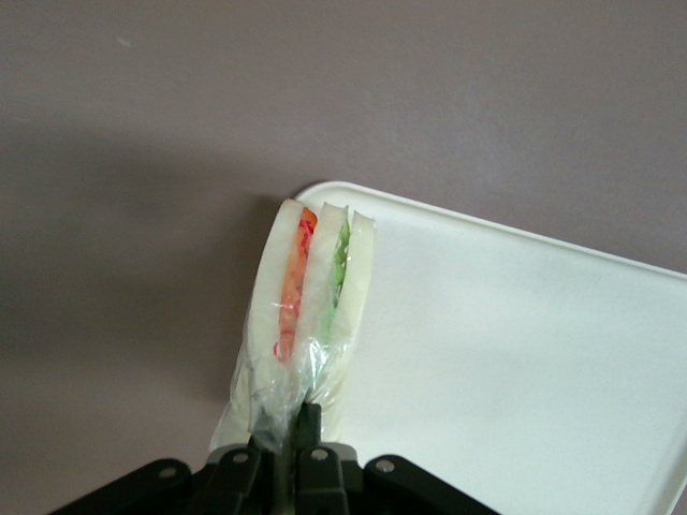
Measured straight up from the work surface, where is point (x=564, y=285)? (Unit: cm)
0.0cm.
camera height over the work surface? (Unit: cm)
28.3cm.
